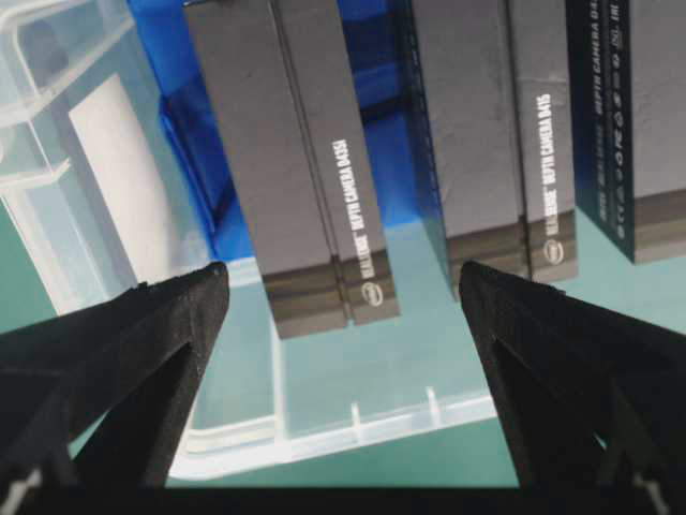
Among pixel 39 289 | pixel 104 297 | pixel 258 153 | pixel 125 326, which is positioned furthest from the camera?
pixel 39 289

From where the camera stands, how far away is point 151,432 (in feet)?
0.423

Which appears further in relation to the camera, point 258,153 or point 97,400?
point 258,153

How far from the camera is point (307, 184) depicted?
0.267 metres

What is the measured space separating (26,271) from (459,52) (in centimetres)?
27.4

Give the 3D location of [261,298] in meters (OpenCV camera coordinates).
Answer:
(-0.038, 0.025, 0.364)

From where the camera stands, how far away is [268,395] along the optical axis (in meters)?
0.281

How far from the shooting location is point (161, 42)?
1.026 feet

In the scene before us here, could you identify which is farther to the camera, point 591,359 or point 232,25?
point 232,25

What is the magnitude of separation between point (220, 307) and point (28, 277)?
0.272 metres

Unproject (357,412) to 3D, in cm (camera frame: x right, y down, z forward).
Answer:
(1.0, 6.3, 26.7)

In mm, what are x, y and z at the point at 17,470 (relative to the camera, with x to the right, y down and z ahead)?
(-40, 28, 87)

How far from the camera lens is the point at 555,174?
27.2 centimetres

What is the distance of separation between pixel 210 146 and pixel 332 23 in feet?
0.398

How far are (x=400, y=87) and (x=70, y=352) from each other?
0.267 m

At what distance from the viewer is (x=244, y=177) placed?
0.871 ft

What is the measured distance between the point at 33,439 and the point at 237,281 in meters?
0.299

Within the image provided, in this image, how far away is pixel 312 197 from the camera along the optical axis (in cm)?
27.0

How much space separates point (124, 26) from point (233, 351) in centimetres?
15.3

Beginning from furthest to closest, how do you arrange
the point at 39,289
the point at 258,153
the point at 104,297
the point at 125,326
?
the point at 39,289 → the point at 258,153 → the point at 104,297 → the point at 125,326

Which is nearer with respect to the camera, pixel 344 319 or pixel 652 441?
pixel 652 441

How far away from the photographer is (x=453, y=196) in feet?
0.904

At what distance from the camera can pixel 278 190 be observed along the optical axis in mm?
268
